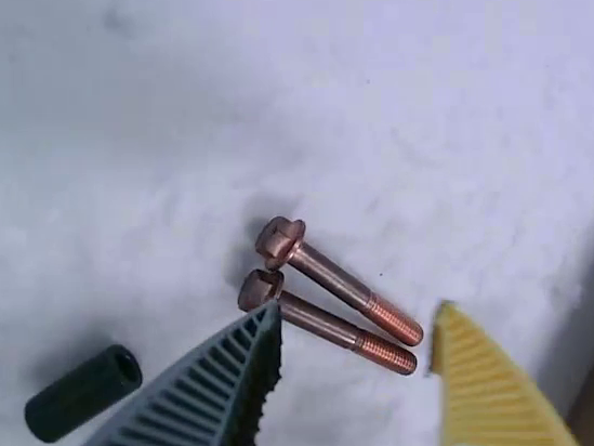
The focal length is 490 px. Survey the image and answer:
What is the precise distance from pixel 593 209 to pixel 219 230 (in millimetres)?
154

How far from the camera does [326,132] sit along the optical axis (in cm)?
18.1

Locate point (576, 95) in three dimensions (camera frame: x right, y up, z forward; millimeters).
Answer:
(112, 51, 191)

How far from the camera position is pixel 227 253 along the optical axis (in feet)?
0.603

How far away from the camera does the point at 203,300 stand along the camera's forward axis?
186mm

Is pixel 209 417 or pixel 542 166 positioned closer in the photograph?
pixel 209 417

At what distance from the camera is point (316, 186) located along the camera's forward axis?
0.184 m

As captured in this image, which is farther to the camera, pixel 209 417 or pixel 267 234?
pixel 267 234

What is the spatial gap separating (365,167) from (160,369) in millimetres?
109

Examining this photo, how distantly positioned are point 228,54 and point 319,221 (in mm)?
69

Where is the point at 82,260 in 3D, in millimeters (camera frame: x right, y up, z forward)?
(-76, -13, 178)

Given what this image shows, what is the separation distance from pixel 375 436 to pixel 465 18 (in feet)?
0.560

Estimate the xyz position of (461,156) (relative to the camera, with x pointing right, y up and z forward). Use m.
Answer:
(0.065, 0.026, 0.189)

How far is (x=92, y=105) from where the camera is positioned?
16.9cm

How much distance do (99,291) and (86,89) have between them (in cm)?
7.1

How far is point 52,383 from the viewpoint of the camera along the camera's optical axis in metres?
0.174

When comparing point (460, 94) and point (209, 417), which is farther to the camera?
point (460, 94)

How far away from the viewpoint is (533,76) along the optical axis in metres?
0.187

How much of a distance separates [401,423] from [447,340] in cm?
11.6

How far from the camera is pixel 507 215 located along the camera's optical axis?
196 millimetres

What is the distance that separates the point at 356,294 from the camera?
18.3 centimetres
